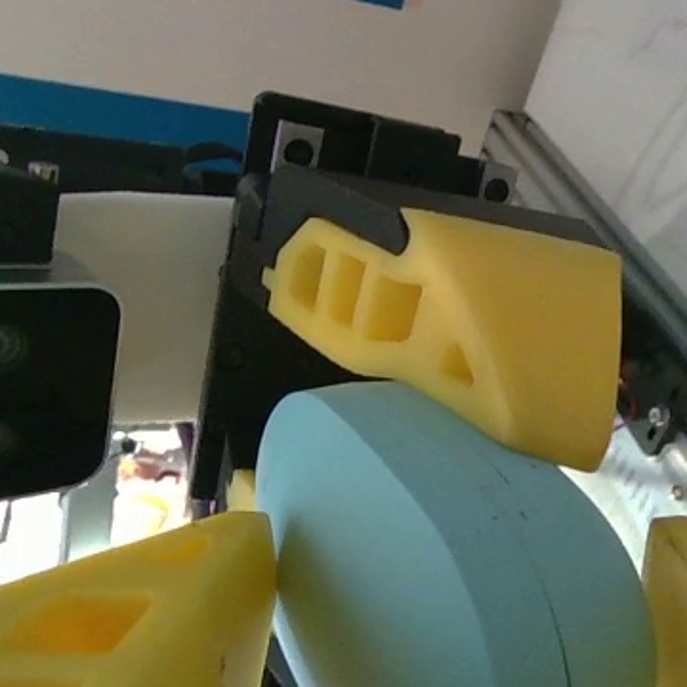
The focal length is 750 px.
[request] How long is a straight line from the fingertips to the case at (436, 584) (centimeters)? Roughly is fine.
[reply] The gap is 2 cm.
